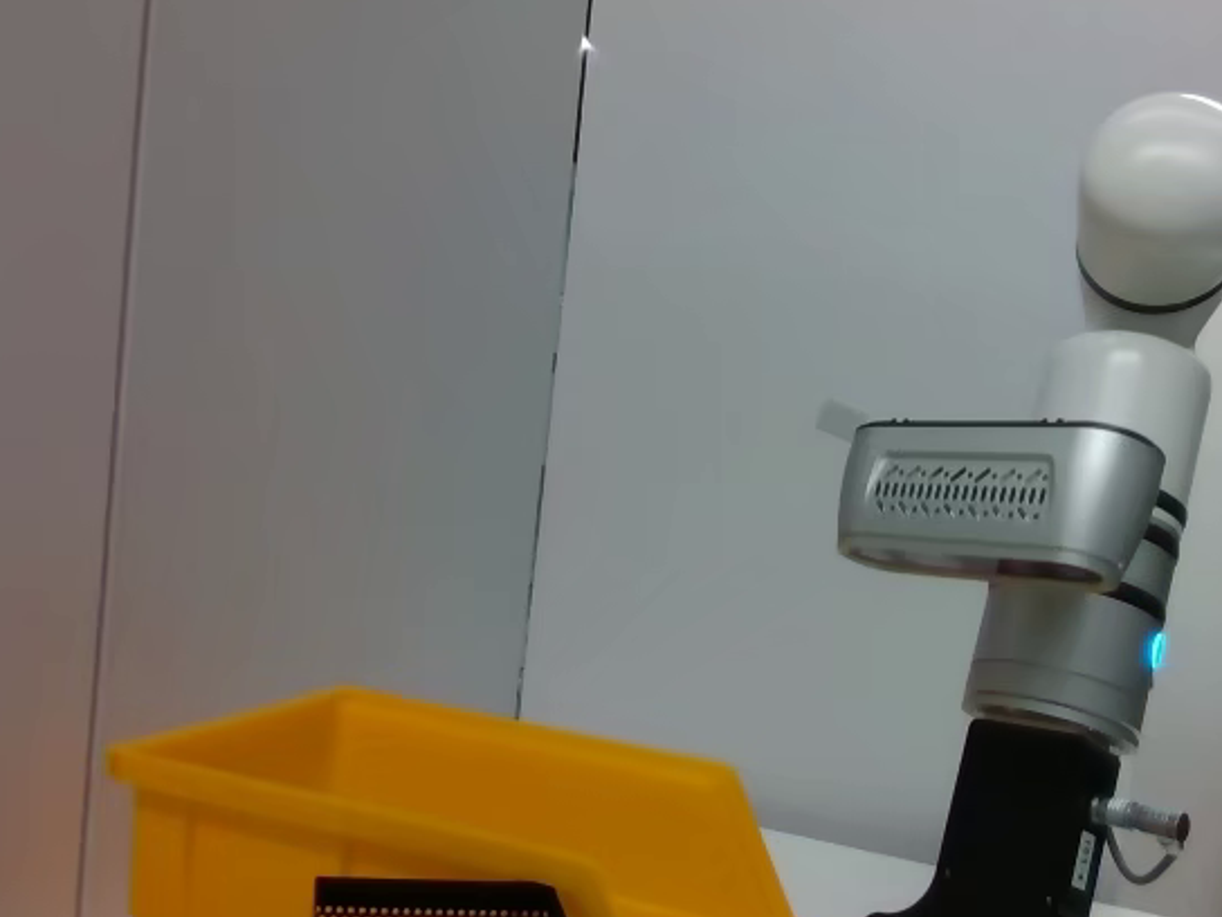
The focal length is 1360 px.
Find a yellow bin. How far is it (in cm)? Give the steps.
Pixel: (692, 868)
Edges: (133, 874), (773, 874)
Apparent size = 773 - 133 = 640 px
Real size ~ 23.1 cm
Depth = focal length * real size / apparent size = 1360 * 23.1 / 640 = 49.1 cm
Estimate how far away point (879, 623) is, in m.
0.87
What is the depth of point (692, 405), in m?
0.90
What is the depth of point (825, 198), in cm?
86.9
